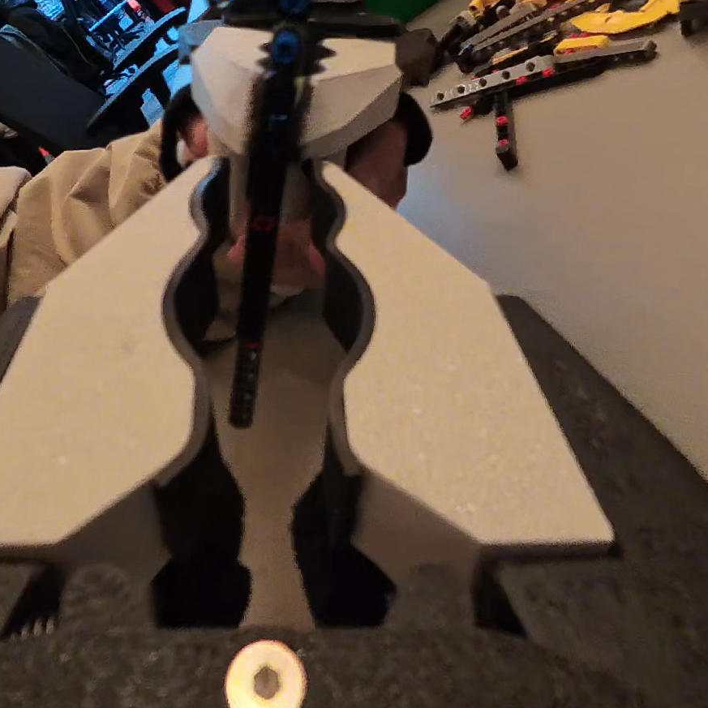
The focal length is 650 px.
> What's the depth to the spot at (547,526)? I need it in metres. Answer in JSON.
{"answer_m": 0.072}
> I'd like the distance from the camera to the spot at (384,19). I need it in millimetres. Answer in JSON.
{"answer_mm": 244}
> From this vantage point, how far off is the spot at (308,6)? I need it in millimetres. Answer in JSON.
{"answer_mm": 131}
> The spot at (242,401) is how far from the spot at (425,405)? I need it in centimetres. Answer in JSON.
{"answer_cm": 9.3}
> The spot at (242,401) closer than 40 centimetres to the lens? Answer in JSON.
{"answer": true}
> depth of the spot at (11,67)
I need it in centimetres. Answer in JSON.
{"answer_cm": 127.2}
